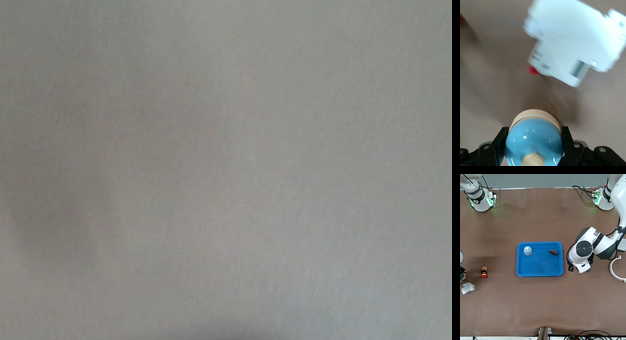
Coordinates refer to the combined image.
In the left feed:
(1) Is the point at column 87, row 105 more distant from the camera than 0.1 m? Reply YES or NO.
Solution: YES
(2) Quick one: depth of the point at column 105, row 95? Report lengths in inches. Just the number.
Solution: 9.6
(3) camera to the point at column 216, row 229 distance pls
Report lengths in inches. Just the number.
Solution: 9.8
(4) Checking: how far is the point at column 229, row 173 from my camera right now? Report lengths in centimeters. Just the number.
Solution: 24.8
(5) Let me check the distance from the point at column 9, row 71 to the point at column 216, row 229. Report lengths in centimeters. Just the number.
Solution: 10.1
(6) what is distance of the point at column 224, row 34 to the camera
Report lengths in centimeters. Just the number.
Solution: 24.3
